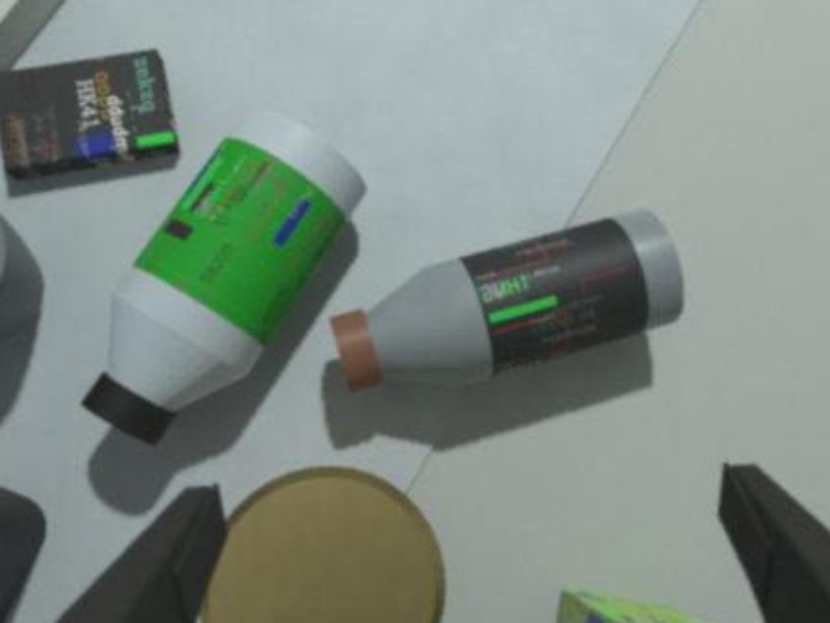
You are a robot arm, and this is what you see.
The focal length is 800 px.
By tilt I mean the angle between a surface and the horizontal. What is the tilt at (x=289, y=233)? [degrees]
39 deg
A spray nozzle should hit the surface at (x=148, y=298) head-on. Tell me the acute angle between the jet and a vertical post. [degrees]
19 deg
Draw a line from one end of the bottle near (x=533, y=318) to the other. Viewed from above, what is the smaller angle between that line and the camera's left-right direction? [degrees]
16 deg
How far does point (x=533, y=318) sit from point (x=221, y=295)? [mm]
110 millimetres
